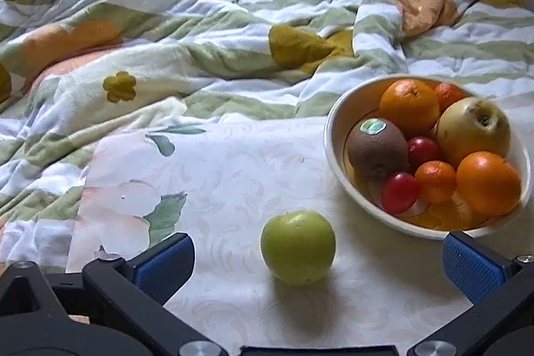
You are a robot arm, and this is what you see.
Operator: Which side of the image would the green apple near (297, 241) move toward on its way to the small red tomato near (402, 188), the left or the right?
Robot: Right.
Operator: To get the green apple onto the fruit bowl near (360, 104), is the required image direction down or up?
Robot: Up.
Operator: Is the green apple narrow enough to fit between fingers that open to 0.1 metres? True or false?
Robot: True.
Operator: The green apple doesn't move, so does the fruit bowl near (360, 104) have to travel farther from the camera or closer to the camera to get to it?
Robot: Closer.
Operator: So if the fruit bowl near (360, 104) were to go to where the small red tomato near (402, 188) is, what's that move in the camera's left/right, up/down and forward/back?
Robot: Right 0.025 metres; down 0.076 metres; back 0.081 metres.
